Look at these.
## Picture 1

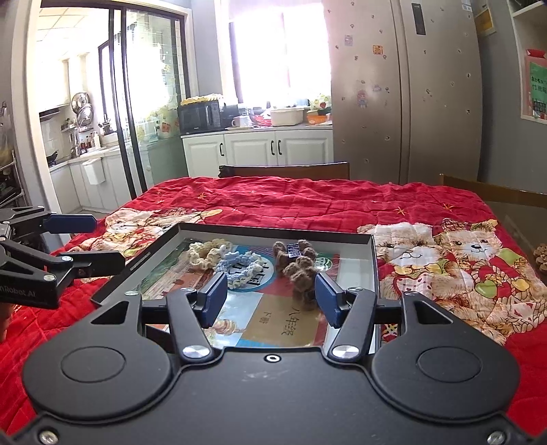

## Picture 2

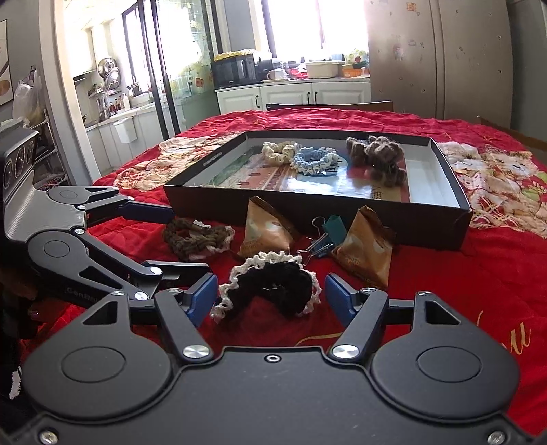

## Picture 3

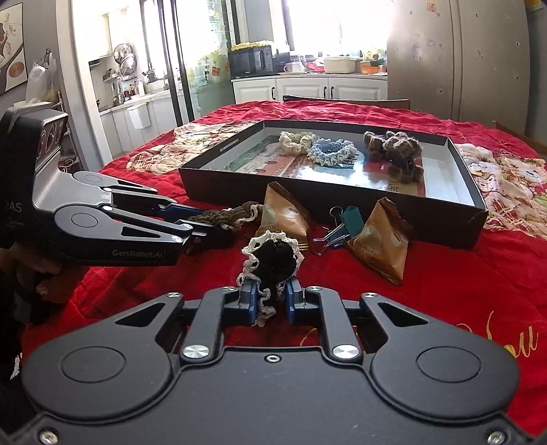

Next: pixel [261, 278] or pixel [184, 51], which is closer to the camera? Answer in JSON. {"value": "pixel [261, 278]"}
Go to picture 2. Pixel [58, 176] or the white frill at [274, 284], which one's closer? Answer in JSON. {"value": "white frill at [274, 284]"}
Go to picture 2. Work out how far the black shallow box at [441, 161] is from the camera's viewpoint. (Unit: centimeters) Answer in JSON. {"value_cm": 26.3}
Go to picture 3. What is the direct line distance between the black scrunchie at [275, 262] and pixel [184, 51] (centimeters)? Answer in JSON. {"value_cm": 220.0}
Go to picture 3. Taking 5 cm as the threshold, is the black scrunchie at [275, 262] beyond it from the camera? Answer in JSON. {"value": true}
